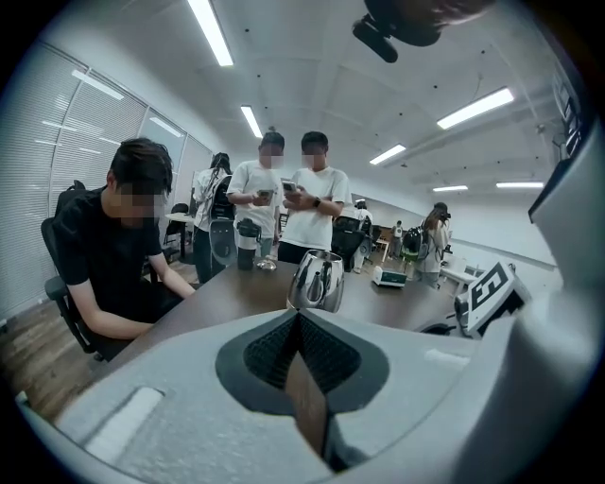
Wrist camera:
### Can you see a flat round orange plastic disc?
no

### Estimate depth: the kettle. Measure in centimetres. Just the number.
29.0

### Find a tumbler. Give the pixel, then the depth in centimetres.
248,244, 55.9 centimeters

